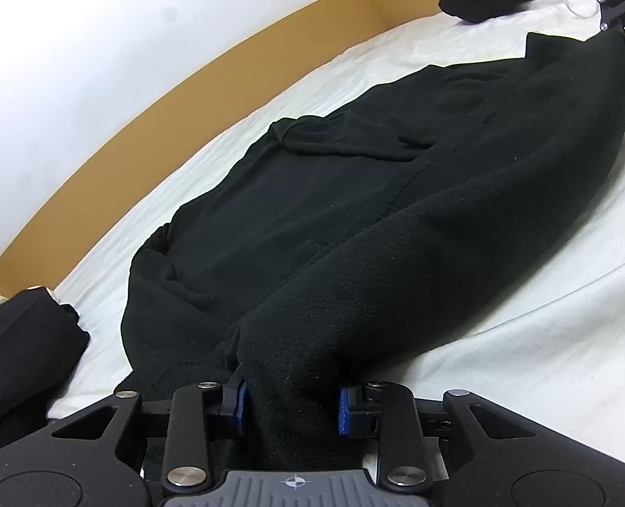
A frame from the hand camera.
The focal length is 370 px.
What is the depth value of the spot at (185,93)? (Unit: cm) Roughly is fine. Answer: 91
Camera-wise, the spot at (399,136) or the spot at (74,294), which is closer? Answer: spot at (399,136)
is the spot at (469,238) behind the spot at (211,67) depth-wise Answer: no
How far into the scene is the spot at (162,415), counting from the camera? (Unit: cm) Roughly is fine. Answer: 9
So how far away from us is the spot at (103,202) in this picture? (Unit: cm) Roughly is fine. Answer: 89
Find the real distance, not the image one, between the spot at (211,67) and the spot at (103,202). (Unit: cm) Roughly is fine. Answer: 47
